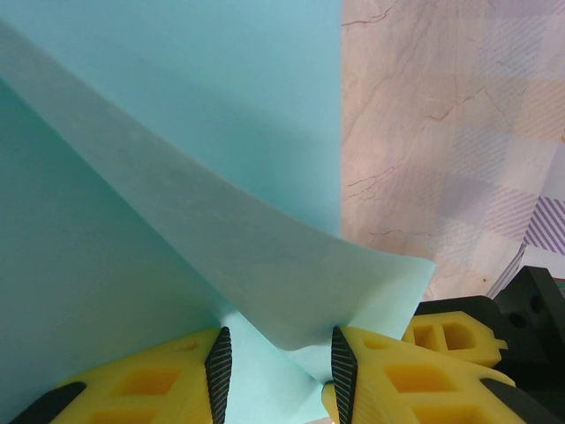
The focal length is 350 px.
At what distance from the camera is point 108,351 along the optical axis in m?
0.07

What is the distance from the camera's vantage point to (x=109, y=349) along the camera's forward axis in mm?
69

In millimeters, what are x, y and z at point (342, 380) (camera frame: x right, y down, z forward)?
(15, 39, 80)

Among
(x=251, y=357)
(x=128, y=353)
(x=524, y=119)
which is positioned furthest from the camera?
(x=524, y=119)

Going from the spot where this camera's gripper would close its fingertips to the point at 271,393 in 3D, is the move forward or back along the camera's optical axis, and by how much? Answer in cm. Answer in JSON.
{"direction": "forward", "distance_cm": 2.8}

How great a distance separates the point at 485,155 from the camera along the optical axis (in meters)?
0.23

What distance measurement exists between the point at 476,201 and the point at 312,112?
0.674ft

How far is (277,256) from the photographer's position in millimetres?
85

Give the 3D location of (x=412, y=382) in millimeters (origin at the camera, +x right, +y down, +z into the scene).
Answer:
(27, 34, 70)

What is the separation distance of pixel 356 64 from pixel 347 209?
0.152 feet

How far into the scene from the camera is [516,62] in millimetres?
208

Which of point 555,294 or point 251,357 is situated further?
point 555,294

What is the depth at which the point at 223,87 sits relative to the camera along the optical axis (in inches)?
2.72

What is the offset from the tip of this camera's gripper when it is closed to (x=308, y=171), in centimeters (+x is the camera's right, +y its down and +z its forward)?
(0.8, -4.7, 0.4)

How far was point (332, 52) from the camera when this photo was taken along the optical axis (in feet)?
0.29

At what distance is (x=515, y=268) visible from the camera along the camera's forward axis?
589mm

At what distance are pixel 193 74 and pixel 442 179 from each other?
0.507 feet

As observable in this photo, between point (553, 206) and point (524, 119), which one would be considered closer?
point (524, 119)

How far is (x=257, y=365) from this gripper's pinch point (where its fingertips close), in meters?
0.02

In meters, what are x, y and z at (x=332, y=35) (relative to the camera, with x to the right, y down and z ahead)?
(0.014, -0.045, 0.087)

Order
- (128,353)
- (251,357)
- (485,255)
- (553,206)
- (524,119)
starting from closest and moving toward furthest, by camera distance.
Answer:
(128,353) < (251,357) < (524,119) < (485,255) < (553,206)

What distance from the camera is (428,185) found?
0.549 feet

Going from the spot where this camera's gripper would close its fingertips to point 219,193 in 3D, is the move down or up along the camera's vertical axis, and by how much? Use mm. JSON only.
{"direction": "up", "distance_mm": 39}

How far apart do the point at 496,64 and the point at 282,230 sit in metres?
0.17

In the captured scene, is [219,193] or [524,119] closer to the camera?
[219,193]

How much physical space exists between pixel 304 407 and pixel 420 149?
11.9cm
